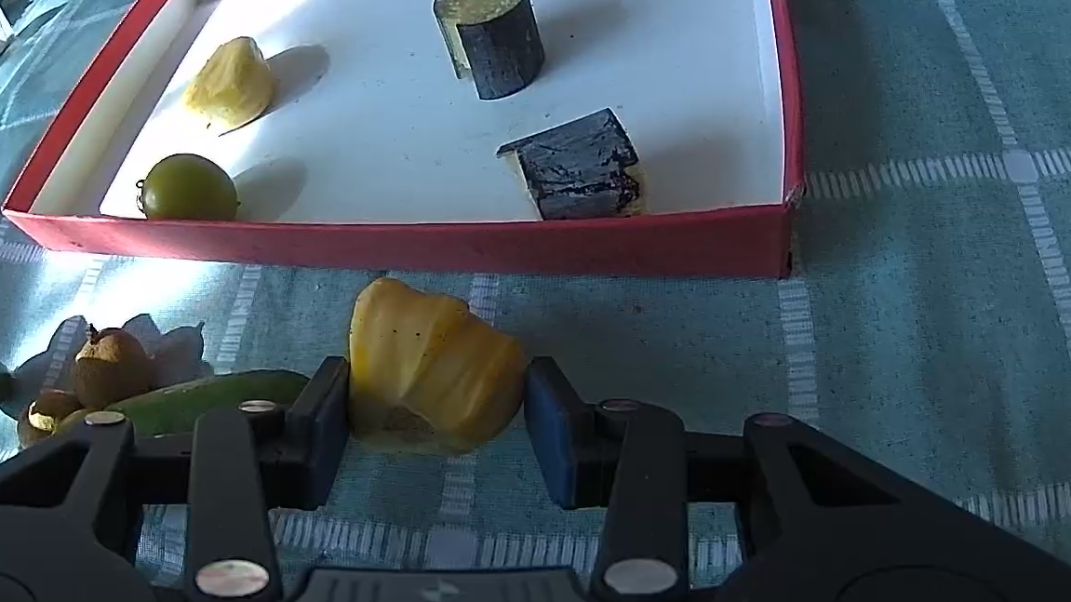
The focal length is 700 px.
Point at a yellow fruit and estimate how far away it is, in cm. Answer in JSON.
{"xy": [229, 93], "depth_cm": 28.0}
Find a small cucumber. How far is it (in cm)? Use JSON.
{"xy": [172, 408], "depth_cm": 18.3}
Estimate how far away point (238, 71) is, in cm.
27.9
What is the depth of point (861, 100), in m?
0.20
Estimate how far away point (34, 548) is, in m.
0.05
